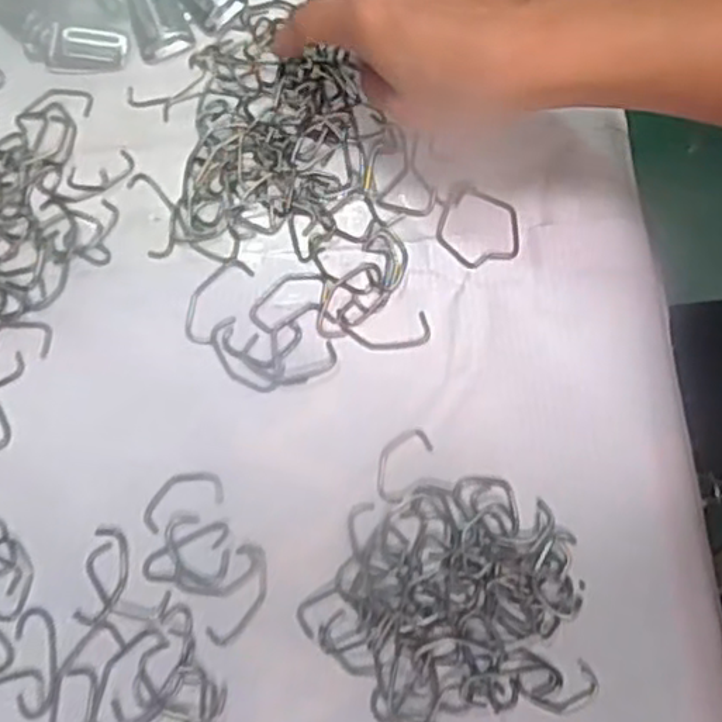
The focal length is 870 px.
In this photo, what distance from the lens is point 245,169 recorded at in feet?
1.35

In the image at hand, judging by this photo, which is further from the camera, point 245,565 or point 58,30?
point 58,30

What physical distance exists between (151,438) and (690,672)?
0.23 meters

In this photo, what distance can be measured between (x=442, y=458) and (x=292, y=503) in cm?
6.5

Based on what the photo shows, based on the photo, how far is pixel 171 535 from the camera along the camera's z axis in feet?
1.25

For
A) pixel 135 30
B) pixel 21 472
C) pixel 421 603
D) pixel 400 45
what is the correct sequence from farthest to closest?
pixel 135 30
pixel 21 472
pixel 421 603
pixel 400 45

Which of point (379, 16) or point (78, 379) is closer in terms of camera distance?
point (379, 16)

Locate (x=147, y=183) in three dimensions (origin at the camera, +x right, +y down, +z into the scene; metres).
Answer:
(-0.101, -0.087, 0.420)

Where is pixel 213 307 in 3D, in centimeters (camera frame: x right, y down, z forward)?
(-6.5, -2.6, 39.8)

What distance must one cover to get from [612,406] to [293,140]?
7.57 inches

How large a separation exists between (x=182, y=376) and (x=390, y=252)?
0.347 ft

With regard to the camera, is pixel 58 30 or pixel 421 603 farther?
pixel 58 30

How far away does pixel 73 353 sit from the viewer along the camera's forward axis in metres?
0.40

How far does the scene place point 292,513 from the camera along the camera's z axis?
0.37m

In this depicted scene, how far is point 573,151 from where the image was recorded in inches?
15.39

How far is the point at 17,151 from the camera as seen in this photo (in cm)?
43.2

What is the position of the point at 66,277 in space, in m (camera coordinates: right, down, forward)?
(-0.134, -0.041, 0.414)

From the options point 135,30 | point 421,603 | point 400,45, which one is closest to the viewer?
point 400,45

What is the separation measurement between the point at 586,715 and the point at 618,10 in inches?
10.31

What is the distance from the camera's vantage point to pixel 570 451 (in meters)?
0.36

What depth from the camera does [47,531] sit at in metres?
0.39

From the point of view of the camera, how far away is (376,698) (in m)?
0.35

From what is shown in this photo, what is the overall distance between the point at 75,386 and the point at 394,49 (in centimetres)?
20.3
